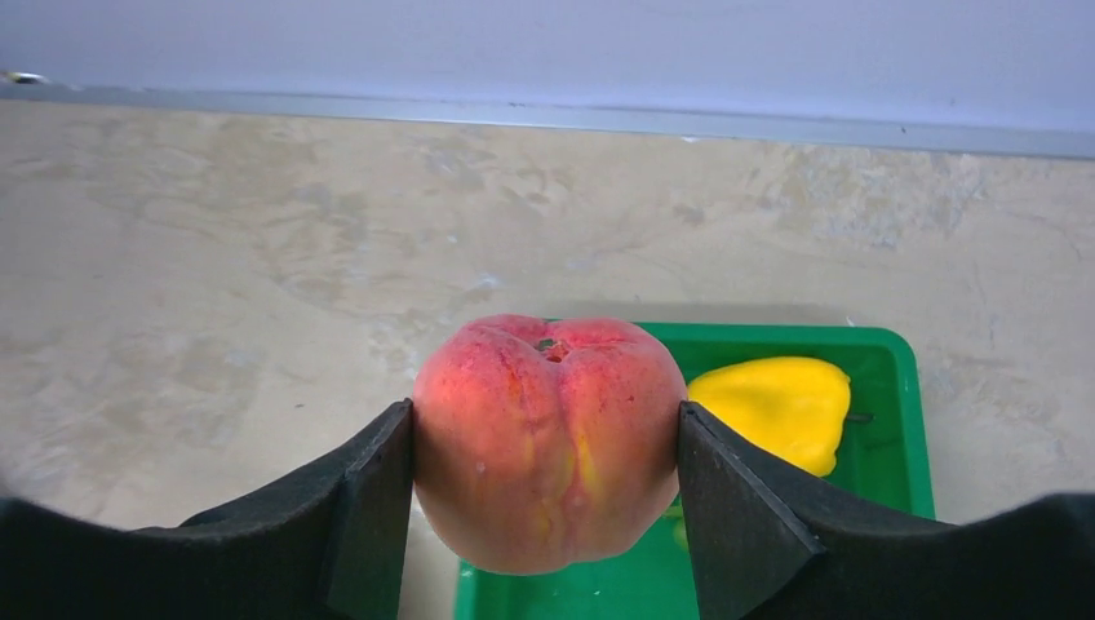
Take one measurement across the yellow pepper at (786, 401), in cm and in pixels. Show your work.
True span ≈ 7.1 cm
Edge pixels: (720, 368), (842, 429)
Span in pixels = √((842 - 720)² + (429 - 368)²) = 136 px
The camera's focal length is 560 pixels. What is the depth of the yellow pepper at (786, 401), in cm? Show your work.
Distance = focal length × true span / span in pixels = 560 × 7.1 / 136 = 29.2 cm
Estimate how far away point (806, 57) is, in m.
0.408
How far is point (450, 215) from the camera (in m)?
0.450
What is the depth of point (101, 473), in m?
0.414
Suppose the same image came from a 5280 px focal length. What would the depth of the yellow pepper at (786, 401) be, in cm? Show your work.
Distance = focal length × true span / span in pixels = 5280 × 7.1 / 136 = 275.6 cm
